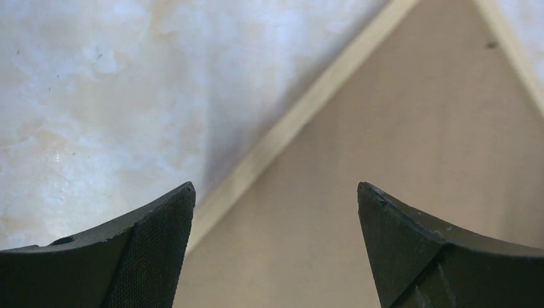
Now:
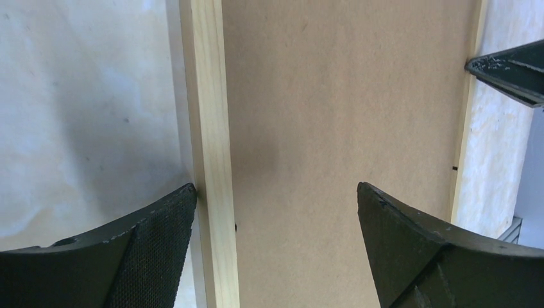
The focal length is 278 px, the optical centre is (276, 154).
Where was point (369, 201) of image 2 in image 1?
on the gripper
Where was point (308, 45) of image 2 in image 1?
[313, 220]
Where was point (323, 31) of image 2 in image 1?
[328, 207]
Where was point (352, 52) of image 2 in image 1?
hidden
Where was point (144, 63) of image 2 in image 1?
hidden
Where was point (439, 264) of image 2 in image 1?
on the gripper
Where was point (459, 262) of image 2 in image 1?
on the gripper
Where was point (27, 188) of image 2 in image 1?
out of view
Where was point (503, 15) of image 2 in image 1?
out of view
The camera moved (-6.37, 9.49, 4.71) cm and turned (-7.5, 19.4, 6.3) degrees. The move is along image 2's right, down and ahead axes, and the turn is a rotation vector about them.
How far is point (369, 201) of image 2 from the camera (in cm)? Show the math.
Match in image 1: it moves with the camera, so can't triangulate
Depth by eye ~ 12.8 cm
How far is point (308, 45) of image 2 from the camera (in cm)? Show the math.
Match in image 1: (313, 220)
Lens distortion: small
Corrected for the turn = (313, 220) rotated by (7.5, -19.4, -6.3) degrees = (223, 183)
Disparity in y = 183 - 45 = 138 px
Pixels from centre = 183 - 154 = 29 px
Depth = (focal length * move down - pixels from centre * move ahead) / disparity = (278 * 9.49 - 29 * 4.71) / 138 = (2638.22 - 136.59) / 138 = 2501.63 / 138 = 18.1 cm
